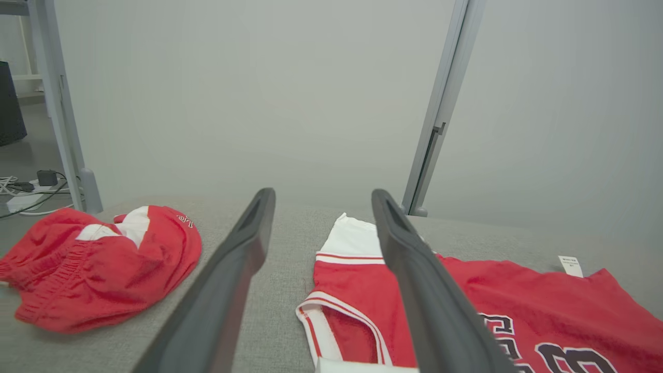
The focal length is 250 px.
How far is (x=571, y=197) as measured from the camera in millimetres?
755

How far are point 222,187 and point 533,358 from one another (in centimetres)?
76.7

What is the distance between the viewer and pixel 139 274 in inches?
8.43

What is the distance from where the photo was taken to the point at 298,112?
68.1 cm

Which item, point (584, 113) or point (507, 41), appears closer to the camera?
point (507, 41)

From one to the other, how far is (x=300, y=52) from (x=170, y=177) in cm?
53.2

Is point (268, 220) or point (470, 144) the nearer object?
point (268, 220)

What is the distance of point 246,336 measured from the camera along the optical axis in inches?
8.71

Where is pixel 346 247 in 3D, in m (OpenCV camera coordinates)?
(0.023, 0.092, 0.348)

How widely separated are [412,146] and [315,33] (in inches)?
15.19

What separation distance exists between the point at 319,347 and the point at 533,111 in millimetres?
780

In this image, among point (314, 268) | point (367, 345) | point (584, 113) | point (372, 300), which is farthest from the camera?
point (584, 113)

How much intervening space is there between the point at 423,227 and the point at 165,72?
71.9 cm

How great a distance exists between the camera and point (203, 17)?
0.596 metres

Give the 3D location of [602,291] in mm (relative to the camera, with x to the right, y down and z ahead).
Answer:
(352, 144, 309)

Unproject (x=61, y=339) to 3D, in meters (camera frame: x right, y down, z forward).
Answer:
(-0.225, 0.133, 0.198)

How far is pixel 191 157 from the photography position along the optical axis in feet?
2.421

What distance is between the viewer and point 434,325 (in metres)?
0.057

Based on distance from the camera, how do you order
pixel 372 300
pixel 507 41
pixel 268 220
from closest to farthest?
pixel 268 220 < pixel 372 300 < pixel 507 41

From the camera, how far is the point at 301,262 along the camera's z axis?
31.5cm

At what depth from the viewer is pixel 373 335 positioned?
0.225 metres

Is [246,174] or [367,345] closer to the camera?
[367,345]

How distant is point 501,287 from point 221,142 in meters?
0.702
